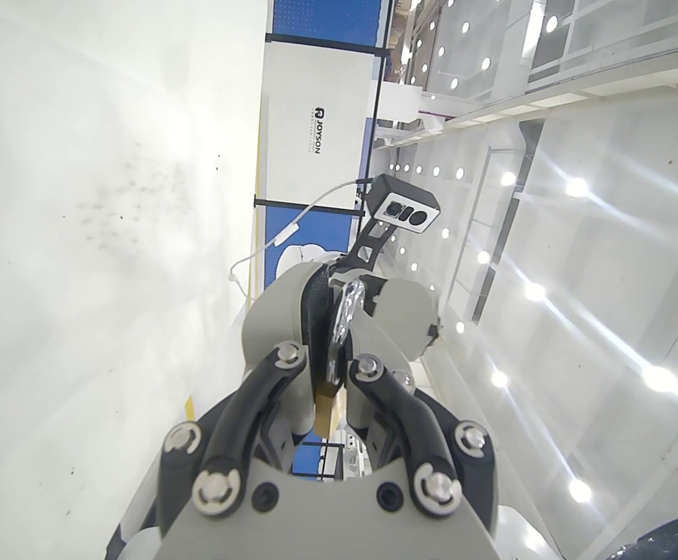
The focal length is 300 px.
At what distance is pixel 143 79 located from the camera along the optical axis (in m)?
0.22

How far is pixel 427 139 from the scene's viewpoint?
9.73 meters

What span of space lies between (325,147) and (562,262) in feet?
22.26

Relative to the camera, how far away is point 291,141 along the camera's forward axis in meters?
2.85

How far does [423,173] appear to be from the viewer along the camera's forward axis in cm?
1001.5

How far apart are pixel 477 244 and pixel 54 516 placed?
9.36m

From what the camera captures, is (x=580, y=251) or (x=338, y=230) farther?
(x=580, y=251)

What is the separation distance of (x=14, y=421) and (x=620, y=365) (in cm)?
848.3

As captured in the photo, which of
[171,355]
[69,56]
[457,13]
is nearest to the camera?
[69,56]

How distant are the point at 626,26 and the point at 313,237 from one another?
7.05 meters

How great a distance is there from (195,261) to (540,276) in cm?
861.8

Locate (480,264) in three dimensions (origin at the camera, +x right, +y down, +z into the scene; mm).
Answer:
(3967, -434, 8362)

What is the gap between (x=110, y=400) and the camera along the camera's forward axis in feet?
0.74

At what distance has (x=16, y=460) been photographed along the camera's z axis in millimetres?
144

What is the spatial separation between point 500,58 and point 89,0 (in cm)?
960.2

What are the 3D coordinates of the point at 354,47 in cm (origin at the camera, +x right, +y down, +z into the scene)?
(12.9, -197.6, 252.9)

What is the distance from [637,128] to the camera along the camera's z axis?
18.400ft

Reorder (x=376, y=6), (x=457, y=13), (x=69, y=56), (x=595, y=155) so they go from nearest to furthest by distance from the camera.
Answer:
(x=69, y=56)
(x=376, y=6)
(x=595, y=155)
(x=457, y=13)

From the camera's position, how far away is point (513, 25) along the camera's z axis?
667.5cm

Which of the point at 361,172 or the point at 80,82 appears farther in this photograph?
the point at 361,172

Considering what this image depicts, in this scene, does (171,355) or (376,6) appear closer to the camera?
(171,355)

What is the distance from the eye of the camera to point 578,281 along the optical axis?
6.61 meters

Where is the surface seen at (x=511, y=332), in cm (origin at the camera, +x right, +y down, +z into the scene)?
(454.5, 139.0, 773.9)
